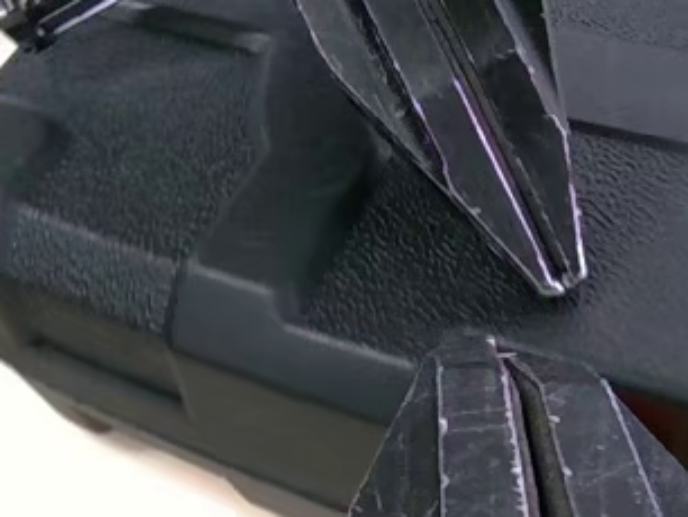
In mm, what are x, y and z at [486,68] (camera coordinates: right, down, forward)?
(20, -26, 126)

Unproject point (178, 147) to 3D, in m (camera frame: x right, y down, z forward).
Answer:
(-0.028, -0.019, 0.159)

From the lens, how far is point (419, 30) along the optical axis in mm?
126

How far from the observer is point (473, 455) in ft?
0.228

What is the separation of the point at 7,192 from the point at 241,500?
71 mm

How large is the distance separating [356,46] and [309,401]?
50 mm

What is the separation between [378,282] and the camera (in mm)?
135

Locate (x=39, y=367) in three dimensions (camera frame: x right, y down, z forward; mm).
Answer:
(-54, 20, 165)

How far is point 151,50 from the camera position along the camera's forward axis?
0.582 feet

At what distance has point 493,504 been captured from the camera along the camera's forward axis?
0.064m

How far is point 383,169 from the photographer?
0.489ft

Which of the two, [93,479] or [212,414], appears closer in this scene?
[212,414]

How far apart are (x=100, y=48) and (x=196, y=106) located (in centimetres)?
2.8

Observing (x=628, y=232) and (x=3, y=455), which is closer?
(x=628, y=232)

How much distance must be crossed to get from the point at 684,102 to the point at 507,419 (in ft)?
0.324

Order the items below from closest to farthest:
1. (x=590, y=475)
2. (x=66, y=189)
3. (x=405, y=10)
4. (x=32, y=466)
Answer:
(x=590, y=475), (x=405, y=10), (x=66, y=189), (x=32, y=466)

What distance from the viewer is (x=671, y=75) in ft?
0.516

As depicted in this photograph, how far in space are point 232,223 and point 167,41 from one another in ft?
0.168

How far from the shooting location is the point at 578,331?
12.3 centimetres

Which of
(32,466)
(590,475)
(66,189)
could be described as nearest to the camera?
(590,475)

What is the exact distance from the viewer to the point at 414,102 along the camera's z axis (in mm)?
125

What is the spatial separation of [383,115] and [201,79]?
0.179 feet
